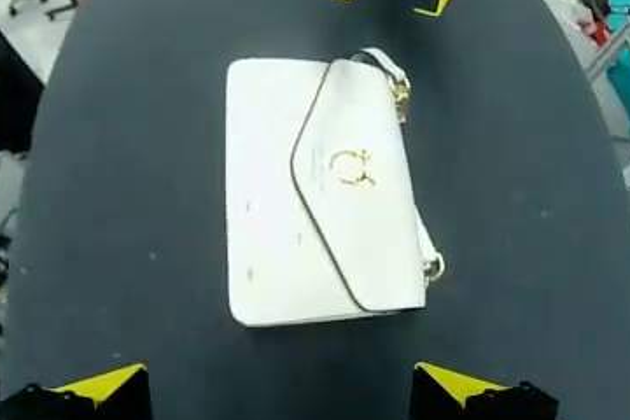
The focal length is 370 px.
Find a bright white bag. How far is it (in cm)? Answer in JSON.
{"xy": [328, 244], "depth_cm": 23.4}
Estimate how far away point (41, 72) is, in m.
1.344
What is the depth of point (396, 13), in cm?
36.8
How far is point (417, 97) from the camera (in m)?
0.332
